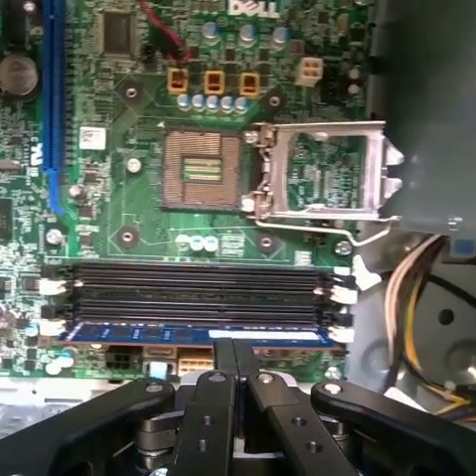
Input: Does the open CPU socket span more than 1in in width? (Y/N)
Output: Y
Input: Which way, up or down in the image, would the open CPU socket have to slide to end up at the ram?
Output: down
Input: In the camera's frame, what displacement brings the green motherboard at pixel (124,214) to where the open CPU socket at pixel (203,169) is? Give left/right, up/down and forward/back.
Output: right by 1.7in, up by 0.9in, back by 0.1in
Input: If the robot picked up the ram, would it need to carry it left or right to reach the green motherboard at pixel (124,214)?
Output: left
